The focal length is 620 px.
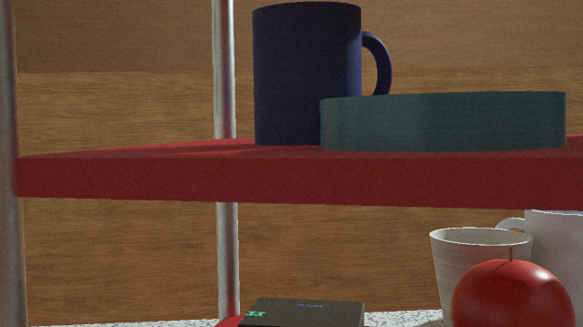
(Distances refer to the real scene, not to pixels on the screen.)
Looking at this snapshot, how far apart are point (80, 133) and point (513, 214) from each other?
2.130 ft

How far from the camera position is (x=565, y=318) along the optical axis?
1.305 ft

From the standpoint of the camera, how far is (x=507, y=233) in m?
0.577

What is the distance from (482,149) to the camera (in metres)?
0.253

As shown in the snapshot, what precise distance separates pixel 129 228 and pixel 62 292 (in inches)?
5.17

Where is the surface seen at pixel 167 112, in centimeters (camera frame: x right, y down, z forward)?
(-17.8, -7.3, 87.1)

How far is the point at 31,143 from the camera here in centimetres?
84.8

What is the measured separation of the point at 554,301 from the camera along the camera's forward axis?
0.397 metres

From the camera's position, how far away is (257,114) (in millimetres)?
364

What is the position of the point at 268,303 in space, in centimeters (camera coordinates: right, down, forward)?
(-1.8, 11.0, 48.2)

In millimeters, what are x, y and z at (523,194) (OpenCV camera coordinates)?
(77, 10, 212)

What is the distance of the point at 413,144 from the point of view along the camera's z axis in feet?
0.843

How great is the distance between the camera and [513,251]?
515 millimetres

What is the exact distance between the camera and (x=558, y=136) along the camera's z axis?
27.1 cm
